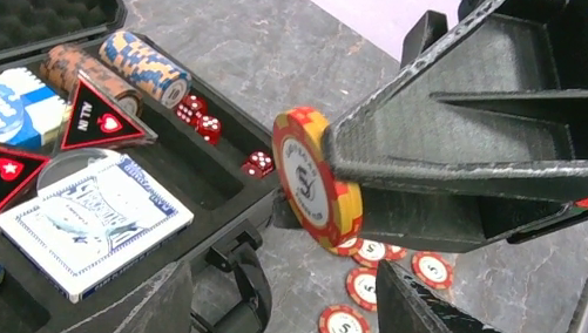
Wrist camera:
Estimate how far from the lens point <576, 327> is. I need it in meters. 0.445 meters
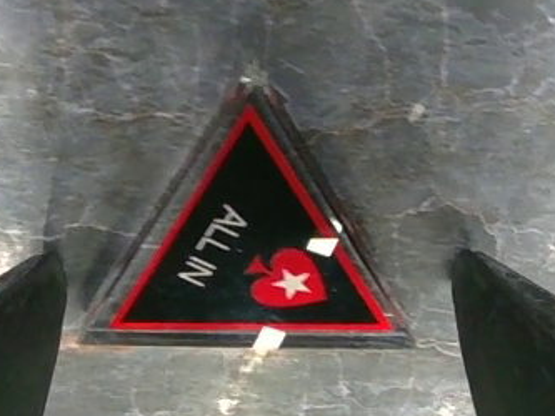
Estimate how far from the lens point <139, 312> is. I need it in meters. 0.149 meters
